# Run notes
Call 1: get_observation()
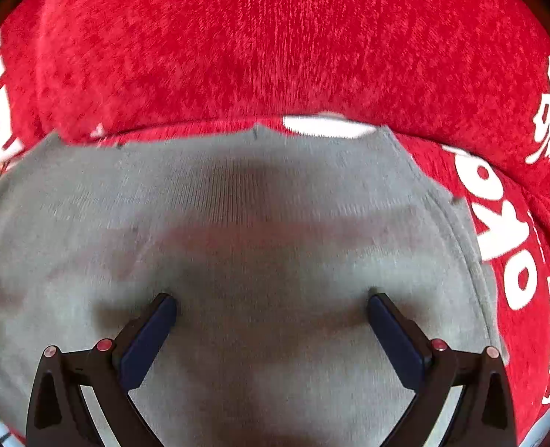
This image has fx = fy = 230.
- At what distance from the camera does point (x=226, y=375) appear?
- 0.093m
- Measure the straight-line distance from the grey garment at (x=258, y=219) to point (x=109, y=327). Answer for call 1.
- 0.116m
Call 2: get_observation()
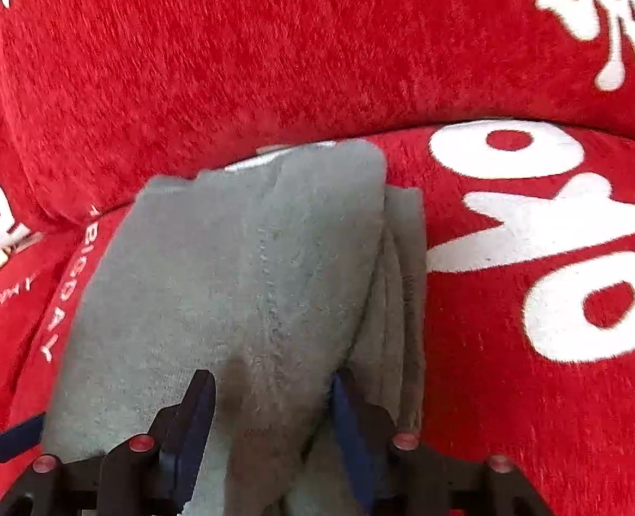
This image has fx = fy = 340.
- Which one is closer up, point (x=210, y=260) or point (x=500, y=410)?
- Point (x=500, y=410)
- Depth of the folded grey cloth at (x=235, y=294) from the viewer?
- 0.153m
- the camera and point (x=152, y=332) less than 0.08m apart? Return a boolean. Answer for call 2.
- False
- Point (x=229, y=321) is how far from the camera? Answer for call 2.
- 0.144m
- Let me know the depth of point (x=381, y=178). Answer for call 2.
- 0.176m
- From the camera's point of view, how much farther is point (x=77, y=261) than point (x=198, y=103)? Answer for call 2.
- 0.118m
